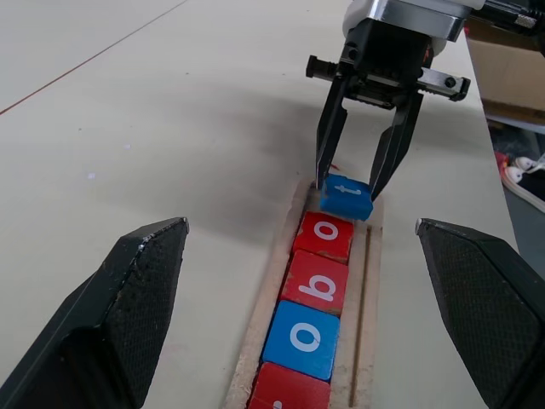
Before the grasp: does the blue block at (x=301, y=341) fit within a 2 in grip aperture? Yes.
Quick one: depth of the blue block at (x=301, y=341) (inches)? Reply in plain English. 6 in from the camera.
